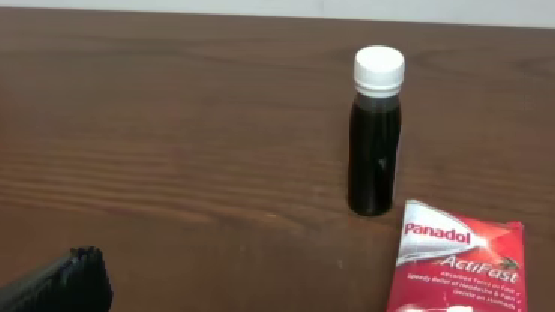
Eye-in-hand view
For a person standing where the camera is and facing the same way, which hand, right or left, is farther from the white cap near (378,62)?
left
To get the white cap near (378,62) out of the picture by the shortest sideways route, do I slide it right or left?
right
